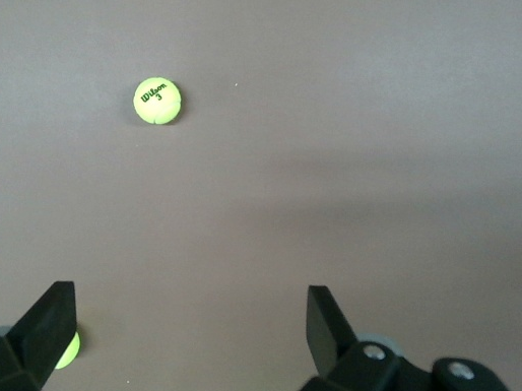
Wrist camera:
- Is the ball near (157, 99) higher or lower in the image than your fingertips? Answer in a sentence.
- The ball near (157, 99) is higher in the image.
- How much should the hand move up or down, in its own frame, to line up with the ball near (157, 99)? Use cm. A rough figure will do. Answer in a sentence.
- For the arm to point straight at the ball near (157, 99), its up/down shift in the gripper's frame is 11 cm up.
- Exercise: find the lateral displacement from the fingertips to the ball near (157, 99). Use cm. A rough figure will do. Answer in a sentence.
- Measured left/right from the fingertips, the ball near (157, 99) sits 7 cm left.
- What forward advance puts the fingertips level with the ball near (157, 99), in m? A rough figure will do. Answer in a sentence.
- The gripper's remaining advance to be level with the ball near (157, 99) is 0.40 m.
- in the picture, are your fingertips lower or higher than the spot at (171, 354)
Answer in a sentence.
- The fingertips are higher in the picture.
